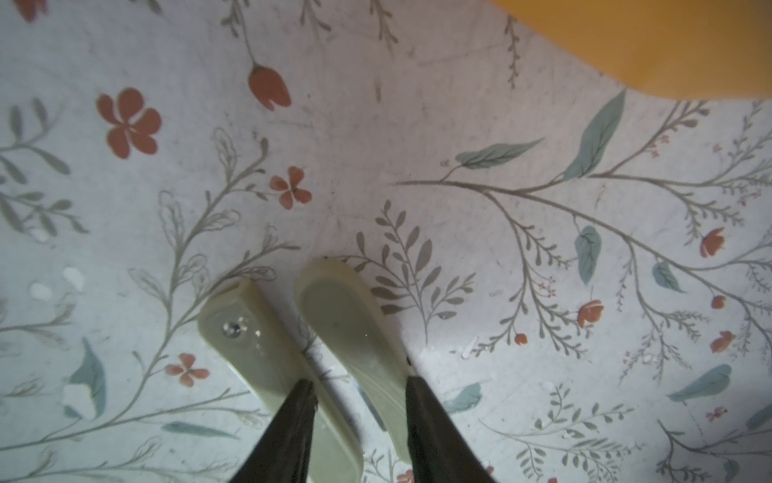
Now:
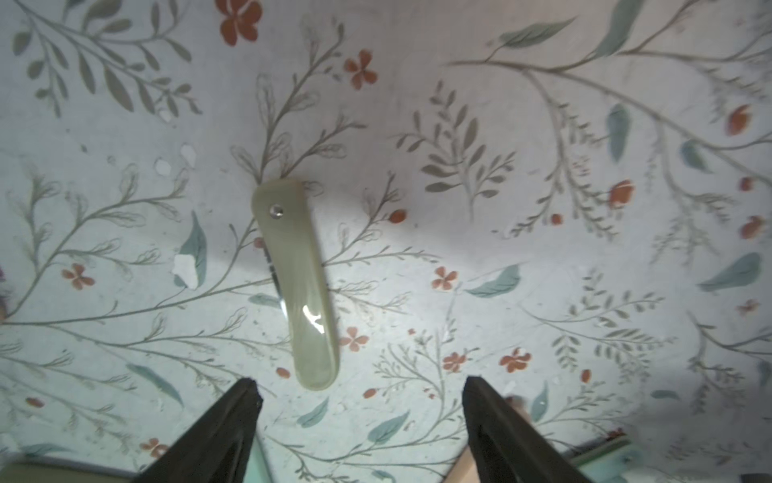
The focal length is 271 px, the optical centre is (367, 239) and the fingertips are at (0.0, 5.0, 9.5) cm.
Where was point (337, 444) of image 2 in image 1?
out of view
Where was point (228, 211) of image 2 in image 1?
[130, 338]
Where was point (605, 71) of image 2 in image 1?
[574, 194]
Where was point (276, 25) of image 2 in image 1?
[180, 137]
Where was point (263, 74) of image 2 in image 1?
[167, 190]
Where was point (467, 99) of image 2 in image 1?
[419, 220]
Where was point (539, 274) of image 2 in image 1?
[502, 392]
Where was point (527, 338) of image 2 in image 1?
[489, 452]
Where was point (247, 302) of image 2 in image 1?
[160, 431]
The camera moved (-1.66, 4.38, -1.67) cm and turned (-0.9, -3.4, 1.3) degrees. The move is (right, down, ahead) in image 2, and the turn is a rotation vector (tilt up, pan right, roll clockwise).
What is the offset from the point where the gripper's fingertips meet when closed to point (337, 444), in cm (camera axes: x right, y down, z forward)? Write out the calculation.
In image 1: out of view, so can't triangulate
Estimated depth ≈ 16.3 cm
Right of the camera ≈ -1.8 cm
Down from the camera ≈ 11.5 cm
Offset = (right, down, depth) - fingertips = (-1.8, 11.5, 16.3) - (0.0, 5.0, 9.5) = (-1.8, 6.5, 6.8) cm
Between the fingers? no
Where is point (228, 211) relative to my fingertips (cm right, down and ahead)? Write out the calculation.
In image 1: (130, 338)
Lens distortion: small
With the camera's turn undone = (130, 338) rotated by (0.9, 3.4, -1.3) degrees = (160, 334)
Shift in y = 334 - 211 = 123 px
Pixels from centre = 334 - 239 = 95 px
Depth = (focal length × move down - pixels from centre × move ahead) / shift = (271 × 4.38 - 95 × (-1.67)) / 123 = (1186.98 - (-158.65)) / 123 = 1345.63 / 123 = 10.9 cm
Right of the camera = (x - centre x) × depth / focal length = (228 - 367) × 10.9 / 271 = -5.6 cm
Down from the camera = (y - centre y) × depth / focal length = (211 - 239) × 10.9 / 271 = -1.1 cm
Offset = (right, down, depth) - fingertips = (-5.6, -1.1, 10.9) - (0.0, 5.0, 9.5) = (-5.6, -6.1, 1.4) cm
Between the fingers? no
